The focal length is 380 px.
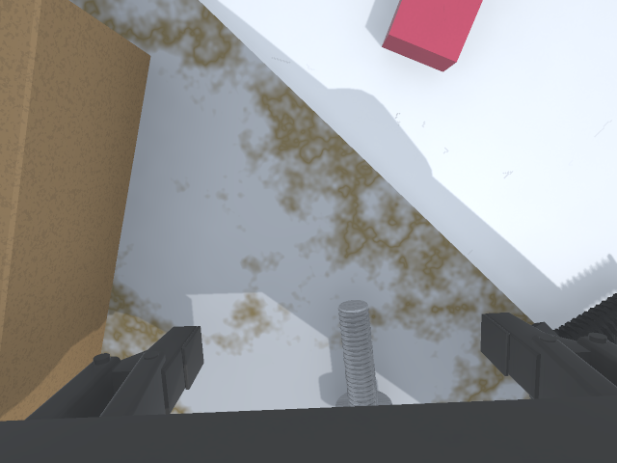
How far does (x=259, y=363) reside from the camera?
161 mm

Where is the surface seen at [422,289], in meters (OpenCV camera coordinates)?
(0.047, 0.024, 0.155)

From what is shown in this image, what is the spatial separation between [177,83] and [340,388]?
140 mm

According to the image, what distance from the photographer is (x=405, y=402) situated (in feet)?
0.54

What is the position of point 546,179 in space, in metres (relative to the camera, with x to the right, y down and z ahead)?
(0.093, -0.020, 0.148)

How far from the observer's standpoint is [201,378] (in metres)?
0.16

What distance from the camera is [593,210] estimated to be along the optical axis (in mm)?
150

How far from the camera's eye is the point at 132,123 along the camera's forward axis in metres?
0.14

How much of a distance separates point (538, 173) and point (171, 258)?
0.492ft

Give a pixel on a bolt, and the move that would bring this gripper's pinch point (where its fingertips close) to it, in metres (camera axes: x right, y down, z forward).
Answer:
(359, 357), offset (0.007, 0.007, -0.001)

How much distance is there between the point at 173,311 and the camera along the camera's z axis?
0.16m

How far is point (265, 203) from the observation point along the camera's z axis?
15.0 cm

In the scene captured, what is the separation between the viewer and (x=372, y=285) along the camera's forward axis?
15.5 cm

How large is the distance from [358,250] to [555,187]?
3.19 inches

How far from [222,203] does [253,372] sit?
7.4 centimetres
